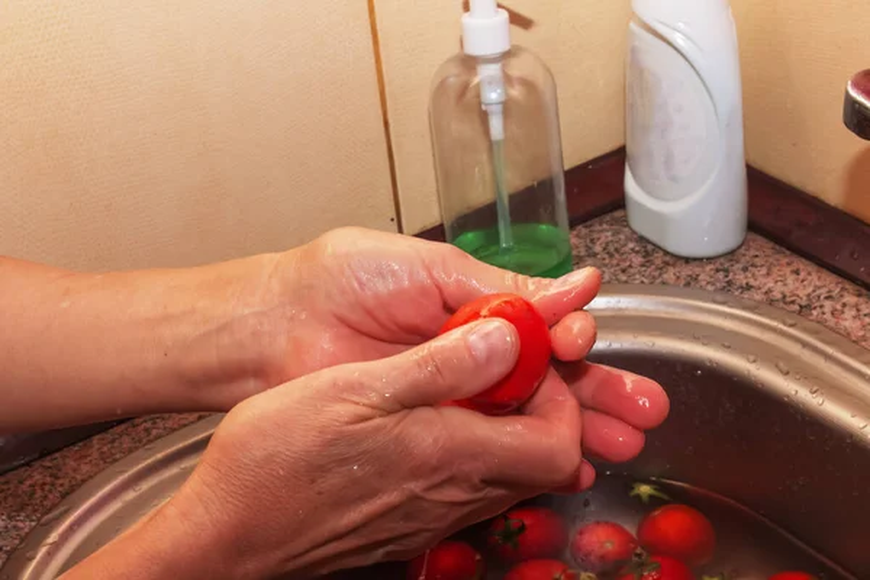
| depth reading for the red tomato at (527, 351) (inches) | 26.0 |
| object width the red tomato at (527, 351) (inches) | 2.0 |
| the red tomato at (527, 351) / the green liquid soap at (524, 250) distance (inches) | 9.0 |
